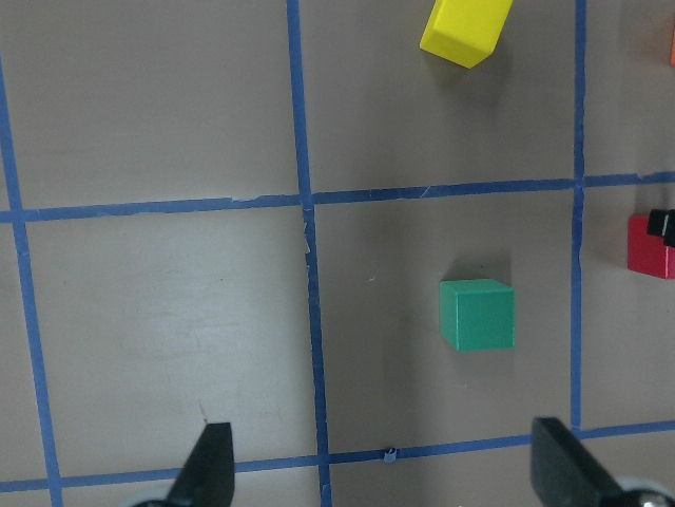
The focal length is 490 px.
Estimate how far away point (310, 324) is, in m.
0.434
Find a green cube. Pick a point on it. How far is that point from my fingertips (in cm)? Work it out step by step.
Where the fingertips would meet: at (378, 431), depth ≈ 16.0 cm
Green cube: at (477, 306), depth ≈ 39.1 cm
Ahead = object depth - fingertip depth = 39.1 - 16.0 = 23.1 cm
Right of the fingertips ≈ 9.7 cm
Down from the fingertips ≈ -1.6 cm
Total distance = √(ahead² + right² + down²) = √(23.1² + 9.7² + (-1.6)²) = 25.1 cm
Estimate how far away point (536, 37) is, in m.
0.415
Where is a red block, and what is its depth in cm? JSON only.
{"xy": [650, 258], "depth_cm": 41.8}
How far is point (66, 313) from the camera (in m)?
0.417
